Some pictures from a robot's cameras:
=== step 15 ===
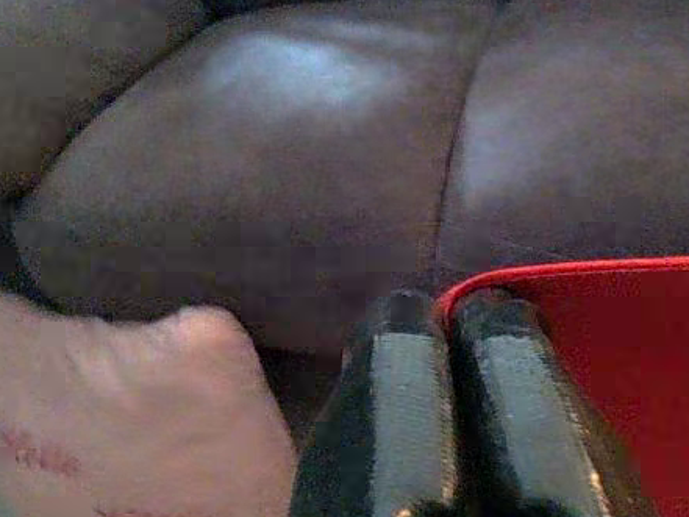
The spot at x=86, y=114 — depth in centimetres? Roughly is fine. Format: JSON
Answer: {"result_cm": 83}
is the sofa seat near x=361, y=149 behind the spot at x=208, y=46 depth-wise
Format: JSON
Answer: {"result": false}
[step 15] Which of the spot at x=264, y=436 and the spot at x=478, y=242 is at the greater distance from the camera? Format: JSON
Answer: {"result": "spot at x=264, y=436"}
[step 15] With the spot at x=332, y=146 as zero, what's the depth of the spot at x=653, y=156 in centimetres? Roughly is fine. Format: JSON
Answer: {"result_cm": -12}
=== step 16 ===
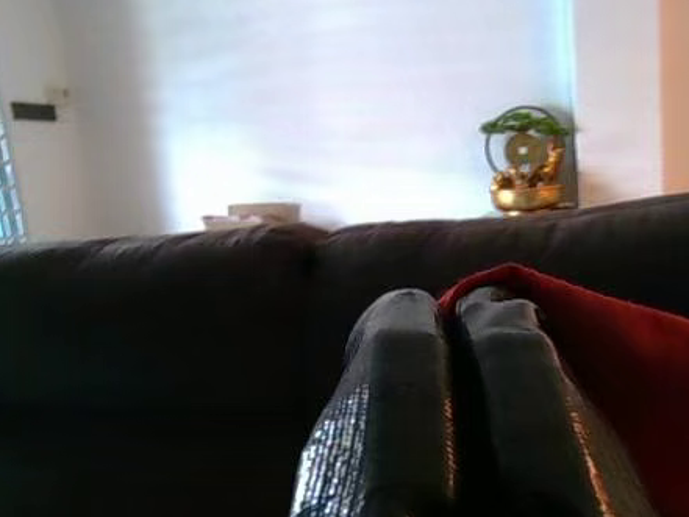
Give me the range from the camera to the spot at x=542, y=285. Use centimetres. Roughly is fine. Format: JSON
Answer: {"result_cm": 9}
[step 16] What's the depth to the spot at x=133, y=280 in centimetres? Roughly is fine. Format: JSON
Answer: {"result_cm": 79}
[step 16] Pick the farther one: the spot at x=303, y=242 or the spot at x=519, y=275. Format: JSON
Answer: {"result": "spot at x=303, y=242"}
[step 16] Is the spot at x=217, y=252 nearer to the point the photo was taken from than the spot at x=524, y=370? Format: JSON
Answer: {"result": false}
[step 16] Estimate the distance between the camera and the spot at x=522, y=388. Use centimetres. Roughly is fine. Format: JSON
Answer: {"result_cm": 6}
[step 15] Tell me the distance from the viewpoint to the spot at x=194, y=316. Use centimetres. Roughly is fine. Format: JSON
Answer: {"result_cm": 65}
